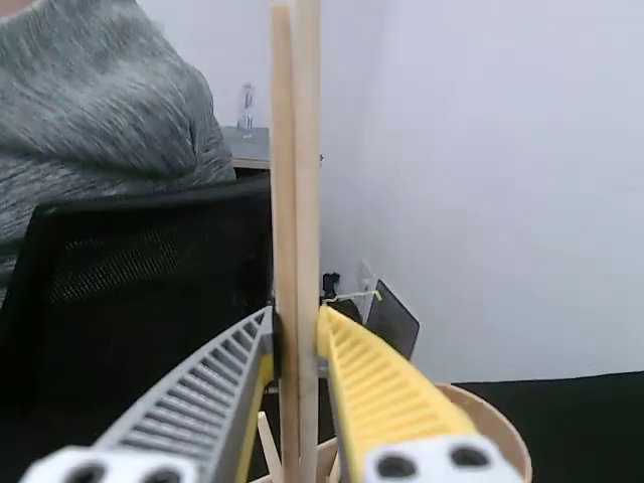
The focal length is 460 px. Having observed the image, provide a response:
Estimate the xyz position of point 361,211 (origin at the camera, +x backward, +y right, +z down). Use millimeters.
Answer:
(-1513, 168, -80)

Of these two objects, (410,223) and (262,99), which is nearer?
(410,223)

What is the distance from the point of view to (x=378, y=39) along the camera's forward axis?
4.766ft

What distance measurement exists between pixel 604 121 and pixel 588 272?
0.25 m

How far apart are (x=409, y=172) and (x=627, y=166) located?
599mm

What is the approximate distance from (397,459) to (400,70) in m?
1.38

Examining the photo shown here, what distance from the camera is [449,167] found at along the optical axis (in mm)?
1106

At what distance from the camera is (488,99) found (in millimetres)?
995

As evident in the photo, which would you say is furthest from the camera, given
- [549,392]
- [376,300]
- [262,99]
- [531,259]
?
[262,99]

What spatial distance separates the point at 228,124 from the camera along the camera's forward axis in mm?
1687

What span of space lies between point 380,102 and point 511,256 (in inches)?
28.12

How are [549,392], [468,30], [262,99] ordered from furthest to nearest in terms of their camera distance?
[262,99], [468,30], [549,392]

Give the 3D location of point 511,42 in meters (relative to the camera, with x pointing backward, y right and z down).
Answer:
(-0.944, 0.413, -0.397)

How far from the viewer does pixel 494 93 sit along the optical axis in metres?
0.98

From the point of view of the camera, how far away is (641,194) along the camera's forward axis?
69.3 cm

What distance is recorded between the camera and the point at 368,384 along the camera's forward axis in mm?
93

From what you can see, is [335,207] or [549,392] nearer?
[549,392]

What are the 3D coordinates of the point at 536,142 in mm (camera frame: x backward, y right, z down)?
(-871, 428, -178)

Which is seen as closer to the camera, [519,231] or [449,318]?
[519,231]

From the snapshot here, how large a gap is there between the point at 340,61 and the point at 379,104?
33.5 cm

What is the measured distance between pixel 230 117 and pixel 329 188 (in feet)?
1.47

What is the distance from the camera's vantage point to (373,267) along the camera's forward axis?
4.651 ft

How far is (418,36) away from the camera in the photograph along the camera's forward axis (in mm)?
1257
